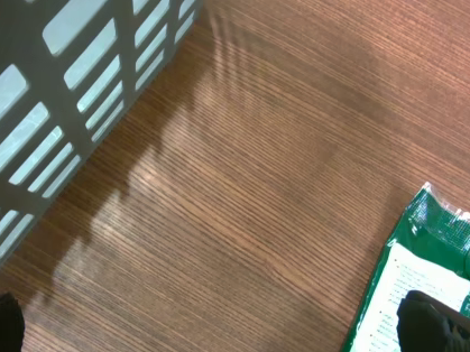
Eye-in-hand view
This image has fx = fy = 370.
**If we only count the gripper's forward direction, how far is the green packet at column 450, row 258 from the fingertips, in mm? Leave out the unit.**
118

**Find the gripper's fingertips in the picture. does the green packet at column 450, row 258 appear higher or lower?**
higher

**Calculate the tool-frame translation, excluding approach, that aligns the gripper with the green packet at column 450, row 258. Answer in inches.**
right: 6.0, then down: 2.9

